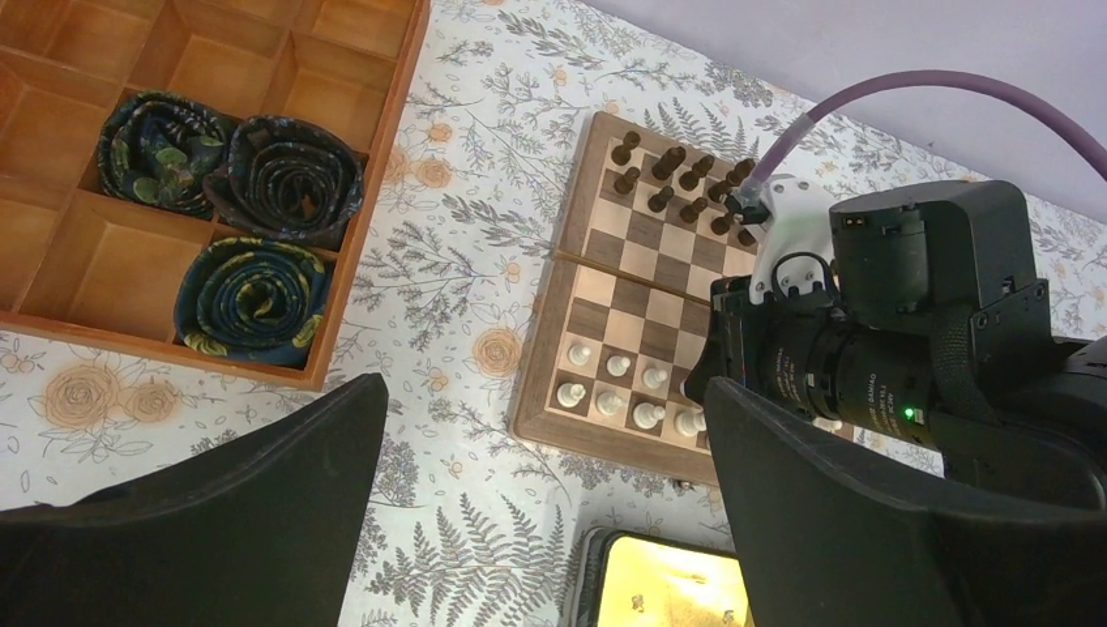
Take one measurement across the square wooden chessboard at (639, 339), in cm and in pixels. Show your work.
True span ≈ 26.5 cm
Opposite edges: (610, 460), (687, 145)
Apparent span = √((687 - 610)² + (460 - 145)²) = 324 px
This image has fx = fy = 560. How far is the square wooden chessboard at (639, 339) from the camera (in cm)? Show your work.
Distance from the camera = focal length · true span / apparent span = 560 · 26.5 / 324 = 45.8 cm
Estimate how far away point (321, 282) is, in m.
0.37
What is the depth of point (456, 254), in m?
0.46
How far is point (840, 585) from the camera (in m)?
0.08
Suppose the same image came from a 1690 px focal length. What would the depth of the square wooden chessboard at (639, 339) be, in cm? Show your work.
Distance from the camera = focal length · true span / apparent span = 1690 · 26.5 / 324 = 138.2 cm
